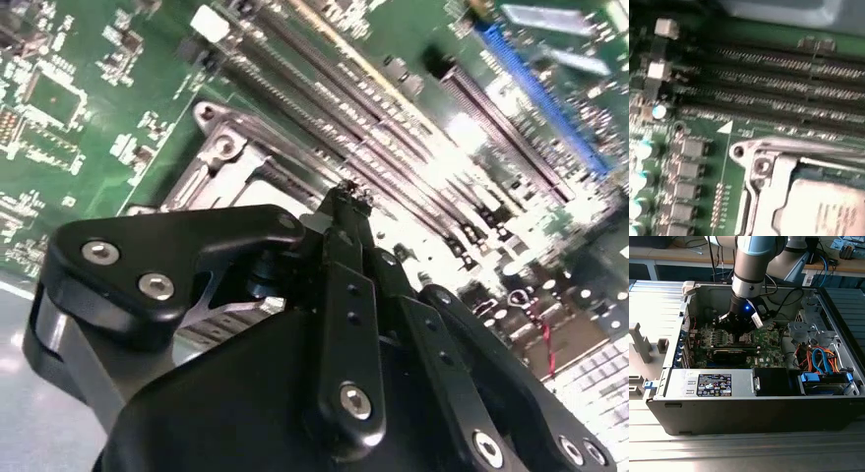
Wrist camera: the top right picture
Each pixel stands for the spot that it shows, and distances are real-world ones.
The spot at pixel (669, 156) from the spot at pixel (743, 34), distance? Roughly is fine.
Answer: About 0.07 meters
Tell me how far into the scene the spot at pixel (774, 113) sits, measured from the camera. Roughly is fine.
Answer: About 0.18 meters
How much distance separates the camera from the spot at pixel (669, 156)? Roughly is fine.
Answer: About 0.18 meters
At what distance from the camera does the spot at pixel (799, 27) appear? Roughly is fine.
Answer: About 0.18 meters
